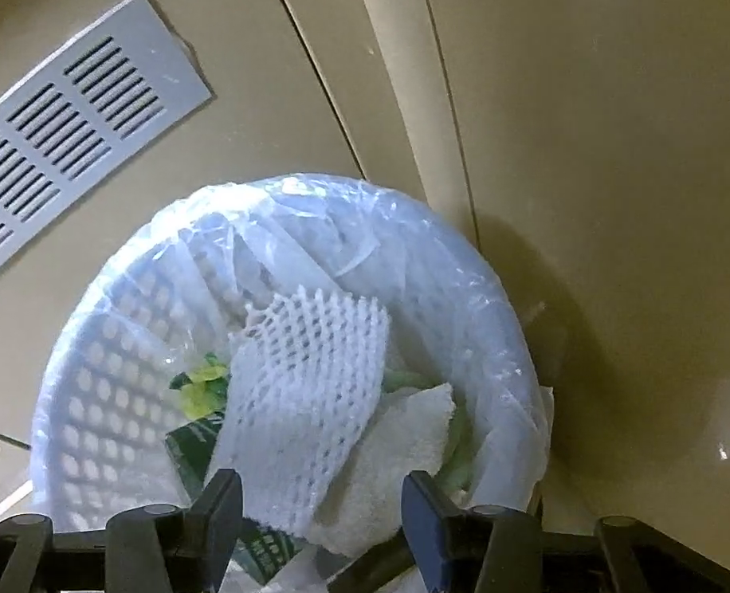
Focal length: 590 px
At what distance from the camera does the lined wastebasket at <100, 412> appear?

~0.305 metres

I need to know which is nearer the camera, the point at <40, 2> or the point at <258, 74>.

the point at <40, 2>

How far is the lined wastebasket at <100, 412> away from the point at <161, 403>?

~0.045 metres

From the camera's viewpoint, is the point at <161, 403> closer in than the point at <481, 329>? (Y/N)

N

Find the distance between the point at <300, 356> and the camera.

~0.310 metres

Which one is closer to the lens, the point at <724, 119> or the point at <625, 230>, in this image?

the point at <724, 119>

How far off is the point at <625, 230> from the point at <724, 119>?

~0.094 metres

